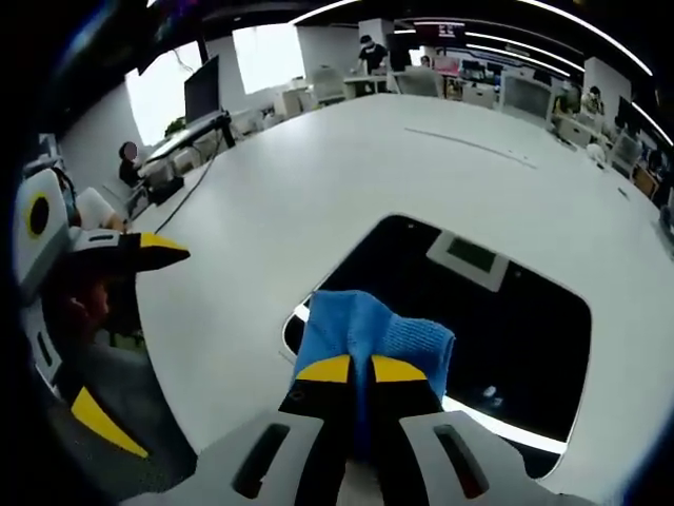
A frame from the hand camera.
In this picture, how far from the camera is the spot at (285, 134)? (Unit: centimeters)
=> 51.6 centimeters.
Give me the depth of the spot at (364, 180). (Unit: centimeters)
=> 27.6 centimeters.
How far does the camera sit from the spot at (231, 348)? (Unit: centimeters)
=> 14.4 centimeters.
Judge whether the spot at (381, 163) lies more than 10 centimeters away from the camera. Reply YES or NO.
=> YES.
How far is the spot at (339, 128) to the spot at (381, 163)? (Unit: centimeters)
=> 25.2 centimeters.
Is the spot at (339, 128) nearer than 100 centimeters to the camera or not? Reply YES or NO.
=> YES.
